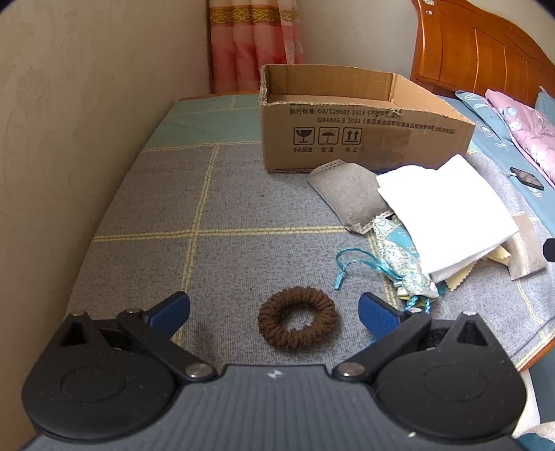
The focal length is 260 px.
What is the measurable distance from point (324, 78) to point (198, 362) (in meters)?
0.465

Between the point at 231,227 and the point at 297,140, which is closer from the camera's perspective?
the point at 231,227

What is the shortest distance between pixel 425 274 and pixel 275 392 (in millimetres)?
144

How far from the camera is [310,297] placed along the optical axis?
15.2cm

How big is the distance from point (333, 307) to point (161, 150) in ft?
0.950

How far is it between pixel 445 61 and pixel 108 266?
4.637 ft

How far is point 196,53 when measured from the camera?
55.4cm

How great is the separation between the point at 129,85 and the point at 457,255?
0.419 meters

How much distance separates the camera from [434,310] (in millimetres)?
154

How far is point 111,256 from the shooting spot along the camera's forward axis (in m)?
0.192

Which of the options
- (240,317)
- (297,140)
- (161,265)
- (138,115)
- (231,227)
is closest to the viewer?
(240,317)

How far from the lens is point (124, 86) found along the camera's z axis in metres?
0.264

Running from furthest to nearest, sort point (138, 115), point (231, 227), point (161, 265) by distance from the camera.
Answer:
point (138, 115), point (231, 227), point (161, 265)

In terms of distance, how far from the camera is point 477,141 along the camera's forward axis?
63.4 cm

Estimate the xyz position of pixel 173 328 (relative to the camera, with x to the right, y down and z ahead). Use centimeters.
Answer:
(-5.0, 4.7, 11.4)

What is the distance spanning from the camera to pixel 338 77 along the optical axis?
0.390 metres

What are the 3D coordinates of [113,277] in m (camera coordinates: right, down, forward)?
(-0.130, 0.036, 0.177)

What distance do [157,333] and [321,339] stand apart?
0.103 meters

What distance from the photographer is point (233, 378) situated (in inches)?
2.22

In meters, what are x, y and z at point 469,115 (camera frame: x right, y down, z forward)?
(0.854, -0.515, 0.800)

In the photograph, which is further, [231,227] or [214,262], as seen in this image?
[231,227]

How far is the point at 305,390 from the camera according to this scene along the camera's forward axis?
5.3 cm

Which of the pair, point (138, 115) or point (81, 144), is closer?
point (81, 144)
